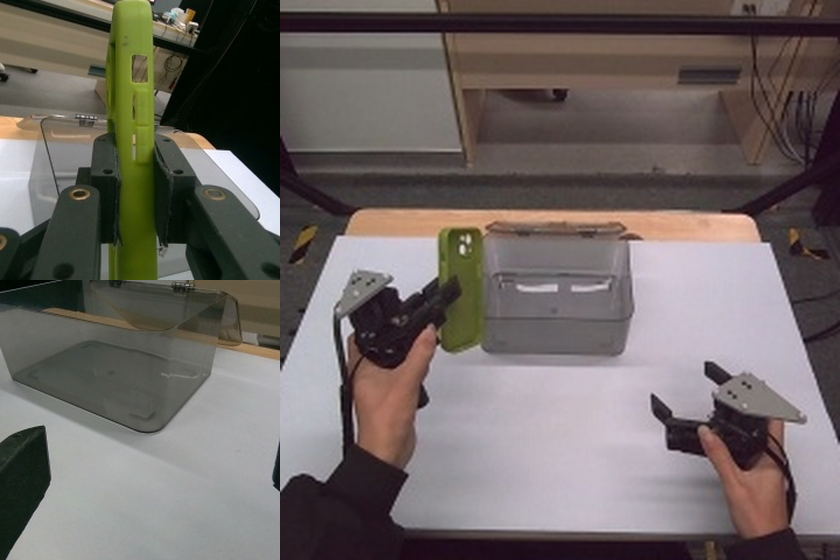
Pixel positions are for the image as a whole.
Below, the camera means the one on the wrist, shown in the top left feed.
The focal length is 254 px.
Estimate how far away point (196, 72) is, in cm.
142.9
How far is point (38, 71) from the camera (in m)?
2.205
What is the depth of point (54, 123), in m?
0.309
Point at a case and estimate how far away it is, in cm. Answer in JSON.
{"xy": [131, 123], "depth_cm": 9.5}
